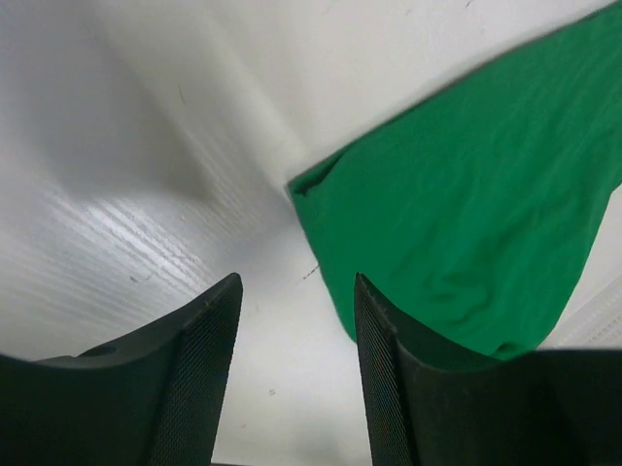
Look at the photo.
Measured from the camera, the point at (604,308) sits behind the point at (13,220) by 0.544 meters.
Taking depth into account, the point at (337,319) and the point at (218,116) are 0.172 meters apart.
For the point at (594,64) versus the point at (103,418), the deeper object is the point at (594,64).
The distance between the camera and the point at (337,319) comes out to 0.266 meters.
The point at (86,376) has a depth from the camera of 0.047 meters.
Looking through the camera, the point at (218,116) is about 0.136 meters away.
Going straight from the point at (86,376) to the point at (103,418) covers 0.013 meters.
